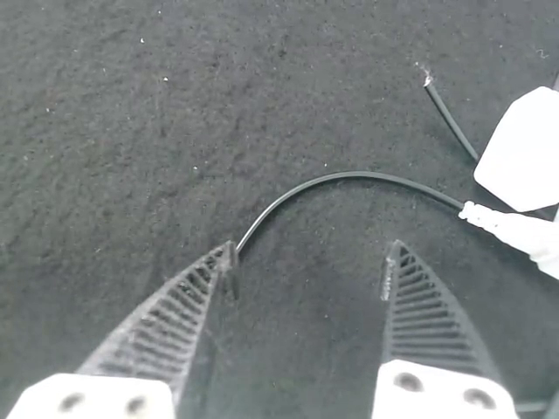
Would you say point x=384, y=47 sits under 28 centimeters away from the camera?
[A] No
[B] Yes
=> B
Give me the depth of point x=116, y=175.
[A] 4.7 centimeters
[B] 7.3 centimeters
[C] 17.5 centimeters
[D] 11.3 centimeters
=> C
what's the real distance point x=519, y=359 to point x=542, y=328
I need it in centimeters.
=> 1.7 centimeters
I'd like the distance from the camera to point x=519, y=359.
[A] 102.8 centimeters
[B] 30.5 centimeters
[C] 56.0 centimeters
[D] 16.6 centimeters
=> D
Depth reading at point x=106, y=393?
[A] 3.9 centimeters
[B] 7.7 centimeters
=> B
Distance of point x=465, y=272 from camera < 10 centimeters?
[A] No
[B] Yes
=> A
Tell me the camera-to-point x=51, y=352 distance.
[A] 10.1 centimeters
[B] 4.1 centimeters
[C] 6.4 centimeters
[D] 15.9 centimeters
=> D
